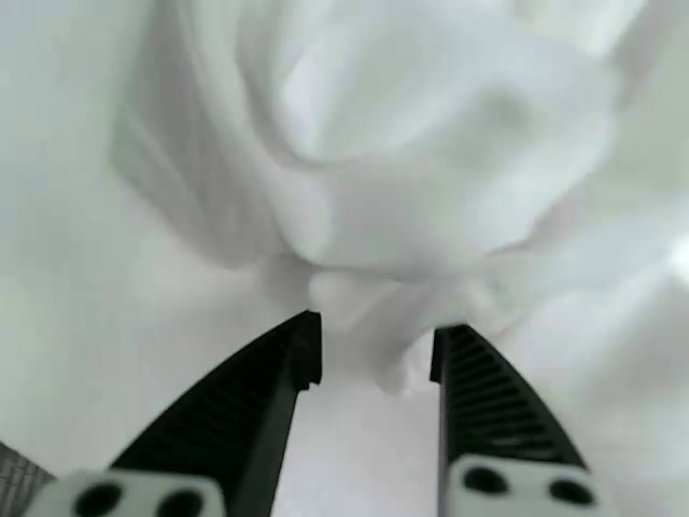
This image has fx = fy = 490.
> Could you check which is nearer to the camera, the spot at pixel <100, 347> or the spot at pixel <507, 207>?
spot at pixel <507, 207>
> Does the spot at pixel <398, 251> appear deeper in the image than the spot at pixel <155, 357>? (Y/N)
N
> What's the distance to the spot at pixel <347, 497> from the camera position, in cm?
16.4
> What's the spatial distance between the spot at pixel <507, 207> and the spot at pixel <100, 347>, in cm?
14.2
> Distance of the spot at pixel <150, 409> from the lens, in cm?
17.5
